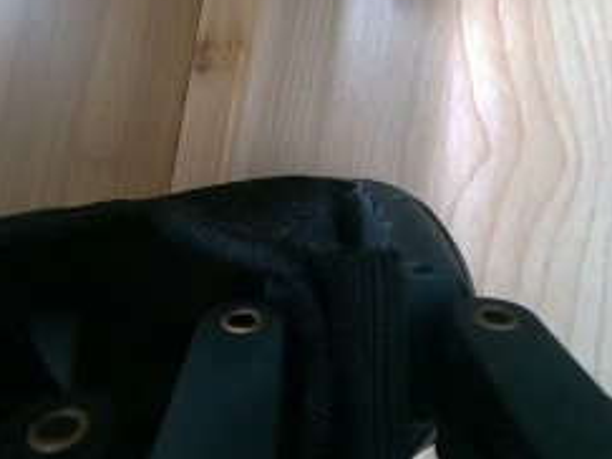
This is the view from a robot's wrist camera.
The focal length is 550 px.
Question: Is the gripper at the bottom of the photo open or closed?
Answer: It looks open, as there is a clear gap between its two fingers.

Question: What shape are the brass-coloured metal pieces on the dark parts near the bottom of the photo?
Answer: They are round rings with a hole in the middle.

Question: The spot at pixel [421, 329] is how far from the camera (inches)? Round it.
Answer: 3 in.

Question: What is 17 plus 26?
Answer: 17 plus 26 is 43.

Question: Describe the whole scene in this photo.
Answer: A dark object with a rounded corner, a thick cord-like edge and a ribbed strip fills much of the lower part of the view, in front of a light wooden surface with visible grain. Two dark gripper fingers with brass-coloured rings reach in from the bottom edge, and another ringed part shows at the lower left.

